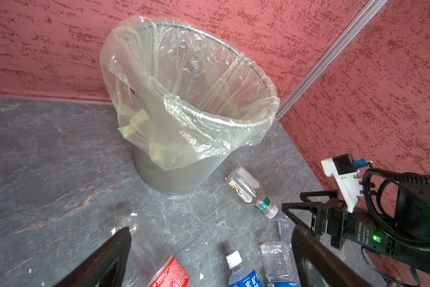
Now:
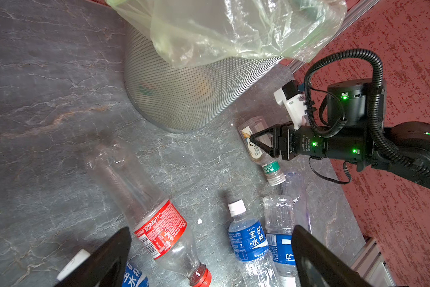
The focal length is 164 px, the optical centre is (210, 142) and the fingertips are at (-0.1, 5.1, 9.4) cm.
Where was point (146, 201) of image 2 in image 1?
[155, 261]
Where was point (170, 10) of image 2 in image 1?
[160, 140]
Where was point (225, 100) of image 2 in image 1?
[211, 168]
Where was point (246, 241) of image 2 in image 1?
out of view
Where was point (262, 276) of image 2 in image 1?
out of view
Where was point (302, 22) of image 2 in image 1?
[239, 135]
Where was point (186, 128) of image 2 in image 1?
[185, 190]
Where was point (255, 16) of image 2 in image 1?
[207, 140]
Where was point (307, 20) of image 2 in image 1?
[241, 134]
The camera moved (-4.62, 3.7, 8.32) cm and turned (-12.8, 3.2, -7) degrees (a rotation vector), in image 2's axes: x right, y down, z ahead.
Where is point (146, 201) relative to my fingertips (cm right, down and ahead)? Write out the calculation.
Match in image 1: (155, 261)
Lens distortion: small
Without the rotation = (155, 261) rotated by (12.8, -3.2, 7) degrees = (141, 207)
Shift in y = 207 - 201 = 6 px, too small to triangulate
Estimated depth ≈ 26.8 cm
Right of the camera ≈ -10.6 cm
Down from the camera ≈ 9.1 cm
From the fingertips = (right, down, depth) - fingertips = (-10.6, 9.1, 26.8) - (-0.1, 5.1, 9.4) = (-10.5, 4.0, 17.4) cm
Between the fingers? no
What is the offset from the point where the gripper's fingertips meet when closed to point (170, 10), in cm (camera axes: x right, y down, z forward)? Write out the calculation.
Match in image 1: (160, 140)
Lens distortion: small, but non-square pixels can throw off triangulation
Estimated depth ≈ 12.7 cm
Right of the camera ≈ -3.1 cm
Down from the camera ≈ -9.6 cm
From the fingertips = (right, down, depth) - fingertips = (-3.1, -9.6, 12.7) - (-0.1, 5.1, 9.4) = (-3.0, -14.7, 3.3) cm
Between the fingers? no
